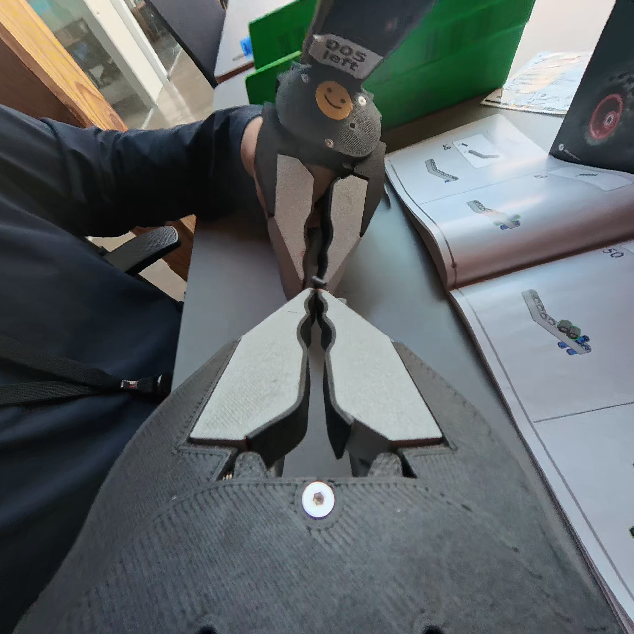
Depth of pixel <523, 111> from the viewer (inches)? 10.7
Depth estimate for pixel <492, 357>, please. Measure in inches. 6.4
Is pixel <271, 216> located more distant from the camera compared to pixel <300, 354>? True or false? True.
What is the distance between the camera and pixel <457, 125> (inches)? 11.4
